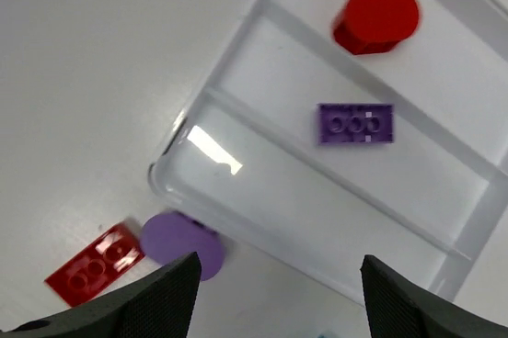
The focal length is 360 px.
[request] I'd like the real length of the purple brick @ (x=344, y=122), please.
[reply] 6.1 centimetres
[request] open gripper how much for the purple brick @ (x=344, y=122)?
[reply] 3.0 centimetres
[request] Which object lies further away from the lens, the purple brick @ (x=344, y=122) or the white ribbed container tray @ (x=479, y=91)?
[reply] The white ribbed container tray
